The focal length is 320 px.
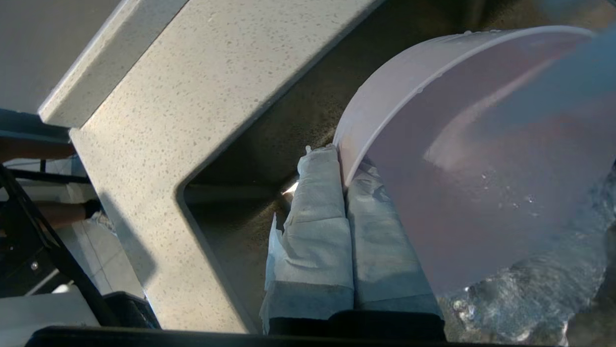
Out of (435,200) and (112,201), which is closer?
(435,200)

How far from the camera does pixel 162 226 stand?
1.161ft

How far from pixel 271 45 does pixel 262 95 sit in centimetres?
5.1

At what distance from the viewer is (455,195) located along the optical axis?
19.3cm

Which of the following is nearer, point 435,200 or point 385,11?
point 435,200

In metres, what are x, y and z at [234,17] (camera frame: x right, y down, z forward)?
(-0.076, -0.162, 0.332)

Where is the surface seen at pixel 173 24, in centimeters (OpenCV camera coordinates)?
(-15.0, -16.7, 35.6)

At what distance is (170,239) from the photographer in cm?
34.9

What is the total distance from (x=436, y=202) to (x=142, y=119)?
0.332m

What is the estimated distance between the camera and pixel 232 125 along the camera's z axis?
33.0 cm

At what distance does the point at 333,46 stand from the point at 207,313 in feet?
0.972

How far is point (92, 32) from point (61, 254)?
14.07 inches

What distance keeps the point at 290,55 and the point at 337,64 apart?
5.0 centimetres

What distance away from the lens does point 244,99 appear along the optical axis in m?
0.326

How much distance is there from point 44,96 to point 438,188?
0.429 m

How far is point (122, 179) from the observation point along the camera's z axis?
37.7 cm

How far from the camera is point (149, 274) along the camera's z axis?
1.169 feet

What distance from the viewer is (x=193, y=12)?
34.8cm

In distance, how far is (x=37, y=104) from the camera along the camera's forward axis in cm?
36.6

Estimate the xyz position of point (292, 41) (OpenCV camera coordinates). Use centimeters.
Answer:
(-1.5, -12.9, 31.2)
